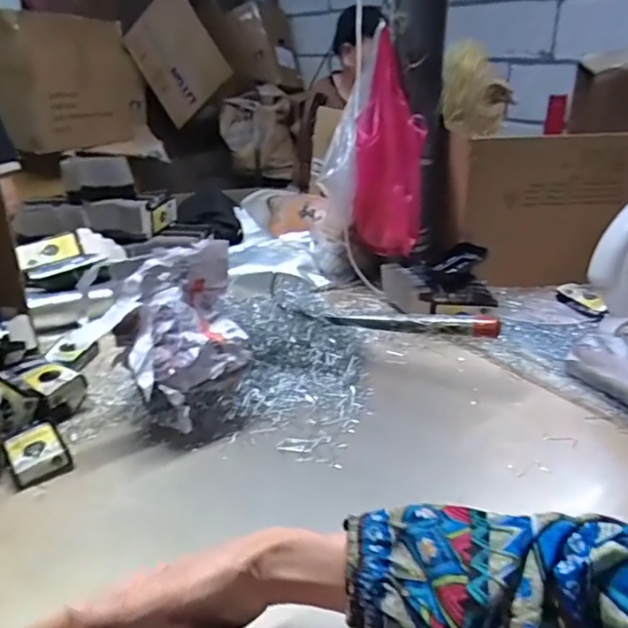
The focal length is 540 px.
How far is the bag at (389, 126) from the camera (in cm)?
87.5
